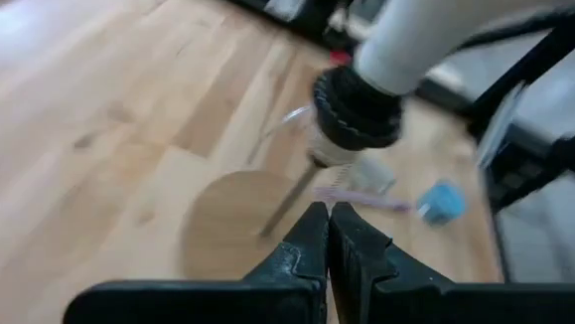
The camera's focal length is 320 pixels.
the black socket located at column 355, row 113 z distance from camera = 19.2 cm
viewer distance to the surface at column 113, row 184 = 30.8 cm
distance from camera to the surface at column 149, row 115 = 36.7 cm
less depth (the surface at column 434, row 102 vs the surface at column 548, row 116) = the surface at column 434, row 102
the surface at column 376, row 253 observed depth = 6.7 cm
depth reading for the surface at column 471, row 96 = 62.6 cm
the surface at column 550, row 56 depth value = 47.8 cm
